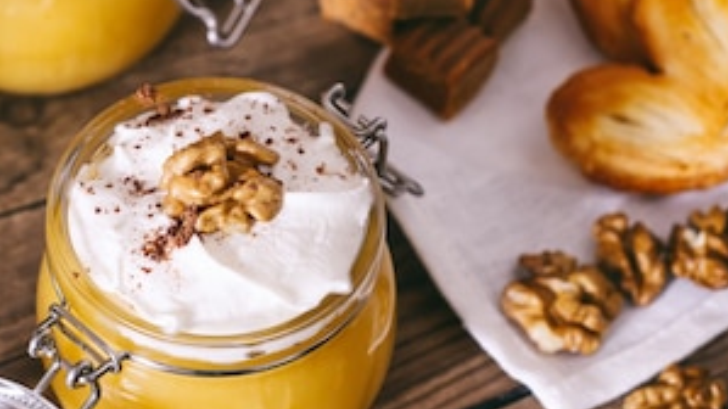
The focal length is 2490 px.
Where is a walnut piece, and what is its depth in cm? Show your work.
Position in the image: (222, 183)
Edges: (161, 183), (281, 186)
Size in the image = √((281 − 161)² + (186 − 183)²) = 120 px
Physical size ≈ 2.7 cm
Depth = focal length × physical size ÷ size in the image = 2490 × 2.7 ÷ 120 = 56.0 cm
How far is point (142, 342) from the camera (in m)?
0.571
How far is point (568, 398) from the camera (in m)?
0.631
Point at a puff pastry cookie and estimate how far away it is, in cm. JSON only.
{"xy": [682, 81], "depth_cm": 67.0}
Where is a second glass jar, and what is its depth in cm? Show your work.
Position in the image: (215, 373)
Edges: (40, 300), (385, 373)
Size in the image = √((385 − 40)² + (373 − 300)²) = 353 px
Physical size ≈ 8.3 cm
Depth = focal length × physical size ÷ size in the image = 2490 × 8.3 ÷ 353 = 58.5 cm
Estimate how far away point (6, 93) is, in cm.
68.7
